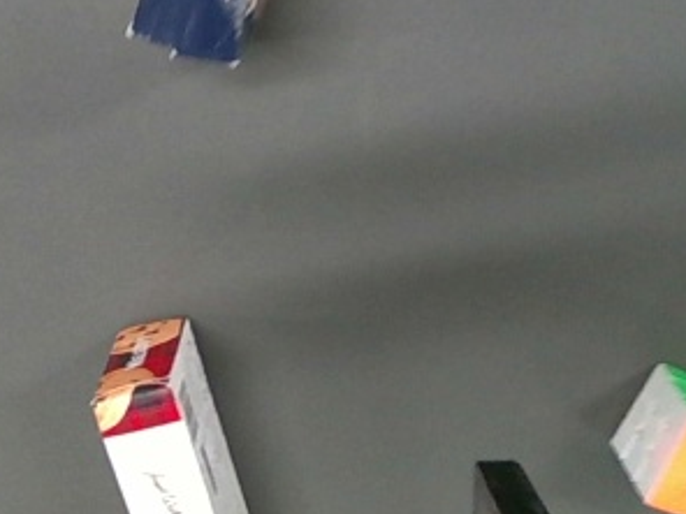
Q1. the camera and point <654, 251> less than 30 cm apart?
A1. no

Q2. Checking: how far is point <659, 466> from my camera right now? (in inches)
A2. About 19.1 in from the camera.

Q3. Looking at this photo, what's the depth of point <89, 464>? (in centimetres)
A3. The camera is 53.1 cm from point <89, 464>.

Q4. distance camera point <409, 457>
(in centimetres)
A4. 53.8 cm or so.

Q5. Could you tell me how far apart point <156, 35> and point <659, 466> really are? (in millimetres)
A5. My estimate is 334 mm.

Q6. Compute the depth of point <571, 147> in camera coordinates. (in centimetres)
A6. Roughly 47.9 cm from the viewpoint.

